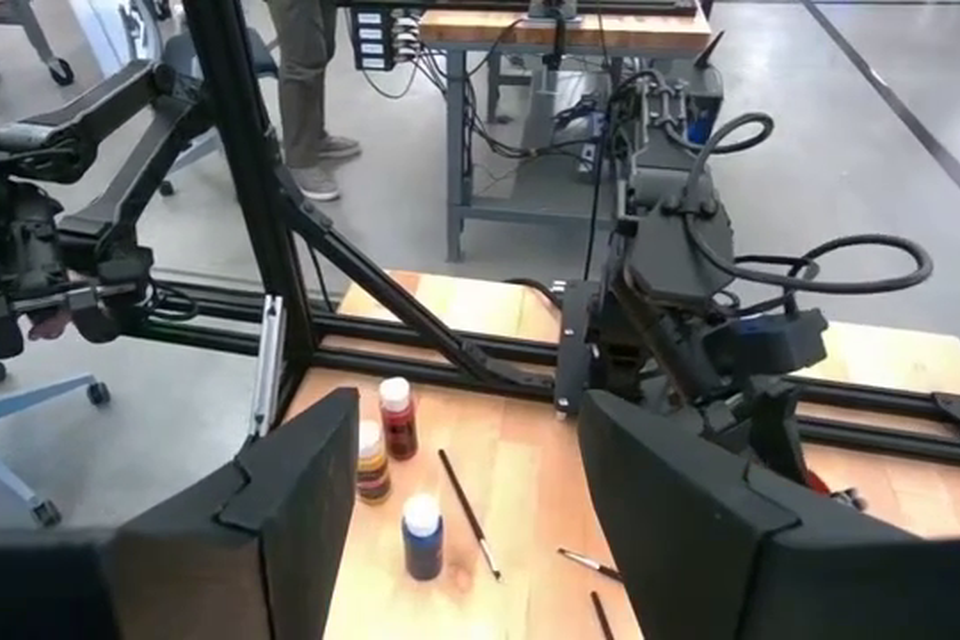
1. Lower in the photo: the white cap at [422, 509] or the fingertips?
The white cap at [422, 509]
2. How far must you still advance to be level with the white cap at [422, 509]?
About 27.2 cm
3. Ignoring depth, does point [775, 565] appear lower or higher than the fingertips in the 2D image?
Lower
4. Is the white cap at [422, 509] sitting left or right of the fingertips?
Left
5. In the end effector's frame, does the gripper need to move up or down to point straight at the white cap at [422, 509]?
Down
